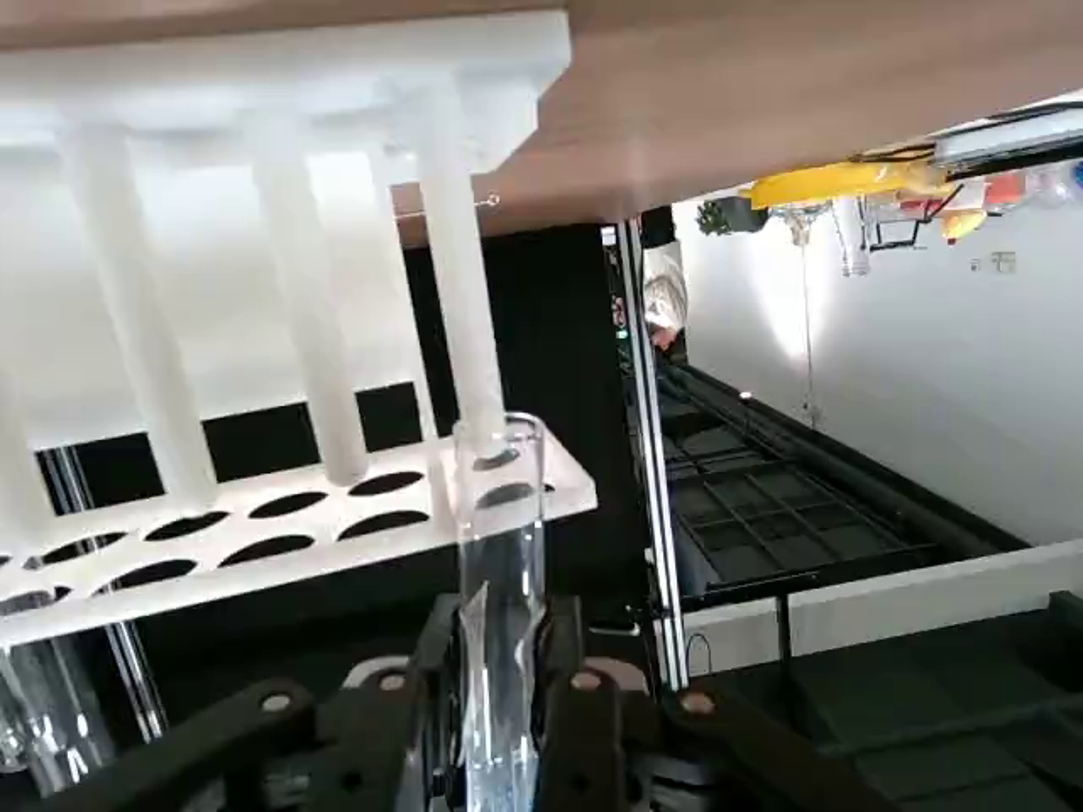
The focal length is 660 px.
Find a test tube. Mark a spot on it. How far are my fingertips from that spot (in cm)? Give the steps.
Where the fingertips would meet: pixel (509, 628), depth ≈ 15.6 cm
Test tube: pixel (498, 466), depth ≈ 13.1 cm
Forward = object depth - fingertip depth = 13.1 - 15.6 = -2.5 cm
Right of the fingertips ≈ -0.1 cm
Down from the fingertips ≈ -4.1 cm
Distance = √(forward² + right² + down²) = √((-2.5)² + (-0.1)² + (-4.1)²) = 4.8 cm
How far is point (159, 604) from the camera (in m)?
0.136
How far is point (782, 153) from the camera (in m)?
0.414
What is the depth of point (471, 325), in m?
0.130
